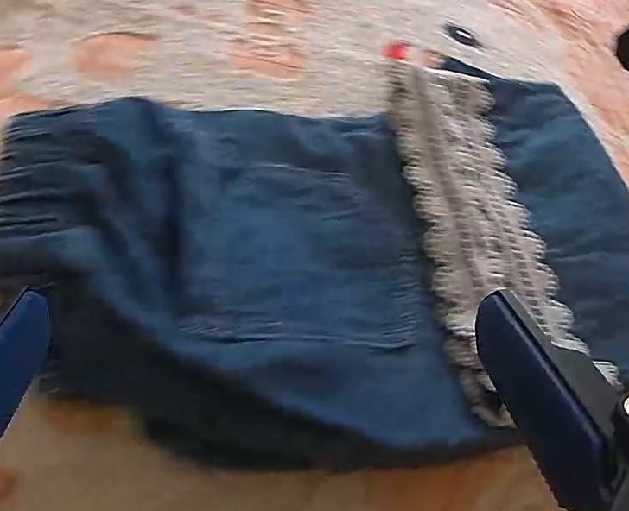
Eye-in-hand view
need distance the spot at pixel (564, 403) to the spot at pixel (441, 95)
[millimetres]
Approximately 230 millimetres.
Give the depth of the spot at pixel (408, 157) relative to the camera. [millimetres]
Approximately 266 millimetres.
Check: the spot at pixel (441, 95) nearer than 200 millimetres to camera? Answer yes or no.
No.
Estimate the distance between the camera and the spot at pixel (361, 432). [millimetres]
Approximately 180 millimetres.
What distance is the spot at pixel (576, 479) from the camera at (millimetres)?
Approximately 76 millimetres.
